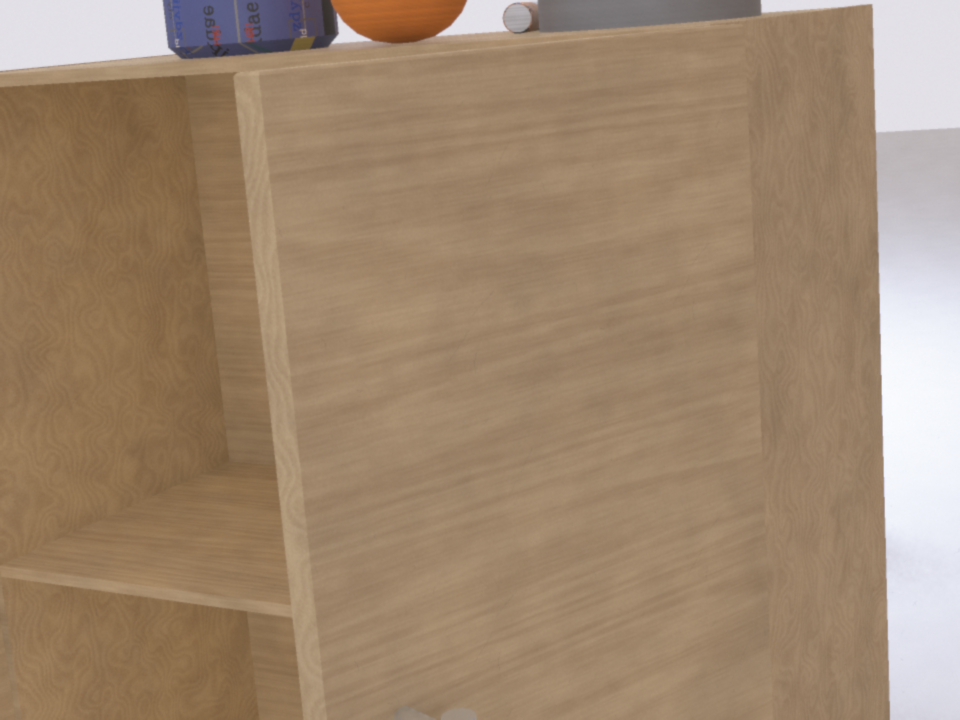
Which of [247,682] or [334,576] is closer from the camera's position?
[334,576]

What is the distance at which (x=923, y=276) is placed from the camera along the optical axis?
114.41 inches

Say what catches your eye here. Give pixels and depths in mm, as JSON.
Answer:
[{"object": "battery", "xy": [521, 17], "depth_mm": 746}]

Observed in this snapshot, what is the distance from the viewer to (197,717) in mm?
1010

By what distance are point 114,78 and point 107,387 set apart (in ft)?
0.783

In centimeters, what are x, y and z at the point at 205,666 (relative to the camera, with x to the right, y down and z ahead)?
(-17.4, 19.5, 101.5)

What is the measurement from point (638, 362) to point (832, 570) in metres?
0.226

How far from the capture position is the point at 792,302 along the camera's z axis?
67.8 centimetres

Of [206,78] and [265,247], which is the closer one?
[265,247]

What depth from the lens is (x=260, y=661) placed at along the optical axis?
105.5cm

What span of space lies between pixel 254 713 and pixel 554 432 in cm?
58.1

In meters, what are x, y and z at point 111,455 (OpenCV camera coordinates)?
(-0.215, 0.056, 0.931)

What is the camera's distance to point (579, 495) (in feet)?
1.839

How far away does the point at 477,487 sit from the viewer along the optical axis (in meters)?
0.530

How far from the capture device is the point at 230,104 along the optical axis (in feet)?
3.165

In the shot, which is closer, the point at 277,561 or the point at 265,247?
the point at 265,247

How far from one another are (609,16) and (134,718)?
20.57 inches

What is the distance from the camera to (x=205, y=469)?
100.8 cm
